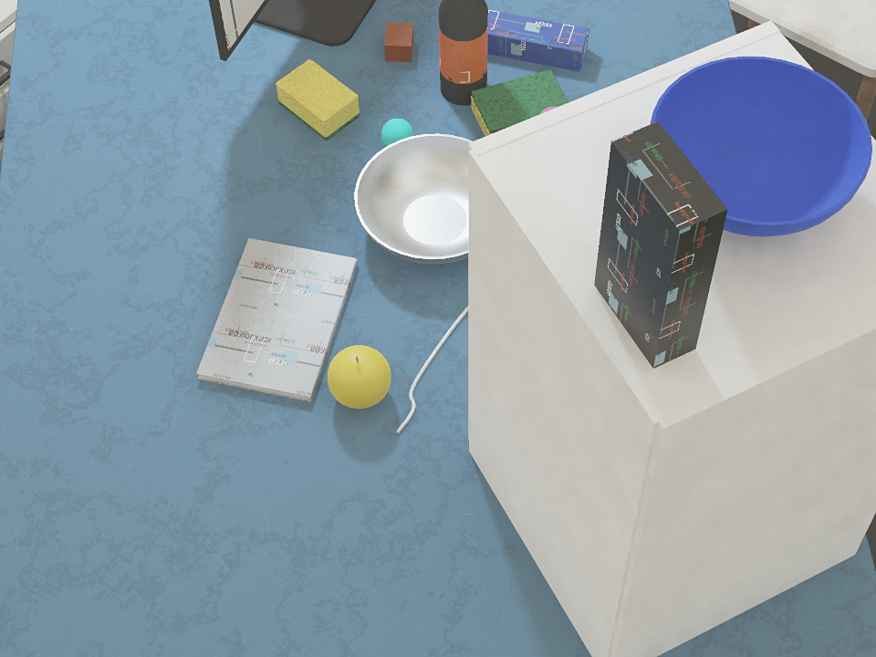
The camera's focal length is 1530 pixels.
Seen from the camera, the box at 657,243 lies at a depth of one hundred three centimetres.
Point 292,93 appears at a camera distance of one hundred ninety-one centimetres.
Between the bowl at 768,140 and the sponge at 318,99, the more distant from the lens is the sponge.
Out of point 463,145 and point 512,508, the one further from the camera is point 463,145.
